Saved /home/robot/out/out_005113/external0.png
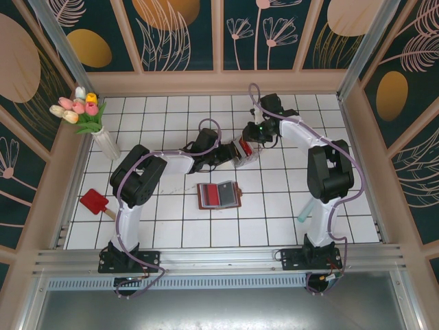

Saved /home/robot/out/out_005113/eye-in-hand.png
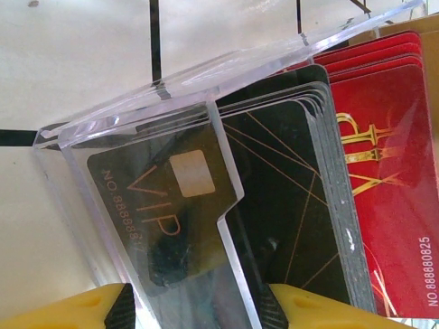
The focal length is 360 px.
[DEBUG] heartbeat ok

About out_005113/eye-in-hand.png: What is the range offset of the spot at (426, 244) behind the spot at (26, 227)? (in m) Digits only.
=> 0.028
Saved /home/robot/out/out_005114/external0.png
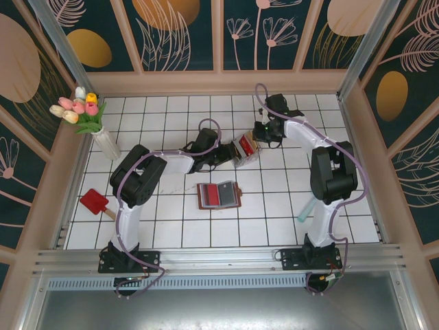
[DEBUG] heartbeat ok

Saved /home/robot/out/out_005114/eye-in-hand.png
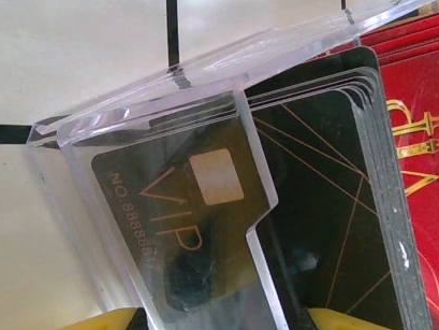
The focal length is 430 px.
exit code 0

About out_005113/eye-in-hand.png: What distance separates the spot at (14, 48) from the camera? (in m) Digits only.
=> 0.084
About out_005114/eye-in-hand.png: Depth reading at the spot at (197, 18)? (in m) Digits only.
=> 0.127
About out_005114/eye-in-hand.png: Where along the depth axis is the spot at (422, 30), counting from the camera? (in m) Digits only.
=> 0.103
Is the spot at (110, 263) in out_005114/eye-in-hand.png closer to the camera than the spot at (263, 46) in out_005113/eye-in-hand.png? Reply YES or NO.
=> YES
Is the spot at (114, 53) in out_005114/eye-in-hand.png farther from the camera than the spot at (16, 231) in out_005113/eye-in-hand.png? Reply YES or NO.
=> YES
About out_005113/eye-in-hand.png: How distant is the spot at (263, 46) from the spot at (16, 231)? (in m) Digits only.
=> 0.130
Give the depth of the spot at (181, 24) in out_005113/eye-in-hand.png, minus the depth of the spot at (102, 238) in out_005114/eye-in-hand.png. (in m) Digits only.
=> 0.028
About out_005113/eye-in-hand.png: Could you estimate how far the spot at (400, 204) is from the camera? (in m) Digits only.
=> 0.112
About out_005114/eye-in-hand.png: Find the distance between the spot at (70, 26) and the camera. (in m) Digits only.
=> 0.098
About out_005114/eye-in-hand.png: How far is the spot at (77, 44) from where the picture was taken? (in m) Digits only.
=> 0.099
